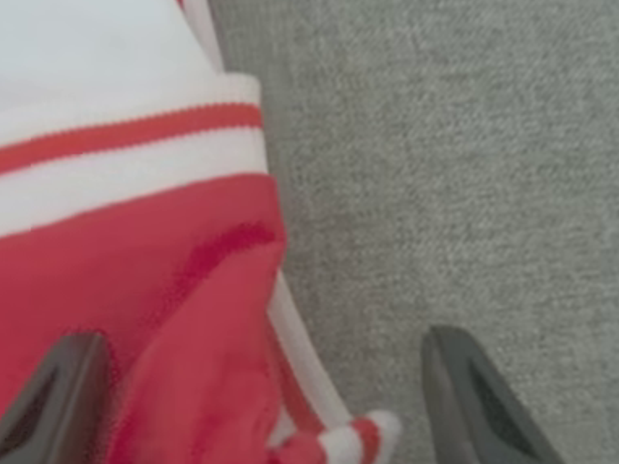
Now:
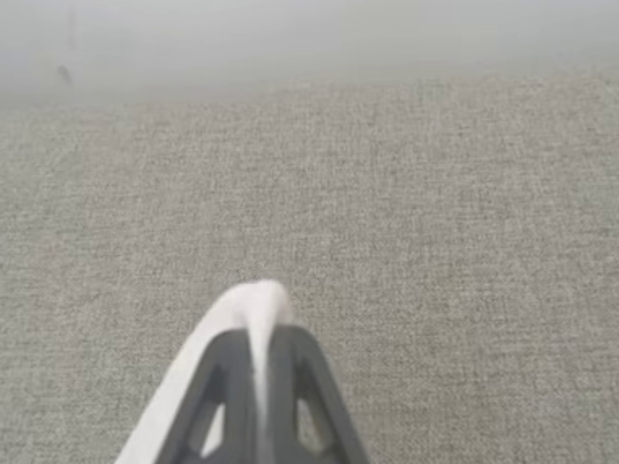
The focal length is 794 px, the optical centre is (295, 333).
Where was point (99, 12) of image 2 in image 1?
out of view
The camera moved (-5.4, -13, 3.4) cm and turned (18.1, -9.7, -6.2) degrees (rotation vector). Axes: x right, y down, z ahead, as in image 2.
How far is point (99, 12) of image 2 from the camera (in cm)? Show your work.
In image 1: out of view, so can't triangulate
Depth ≈ 38.2 cm
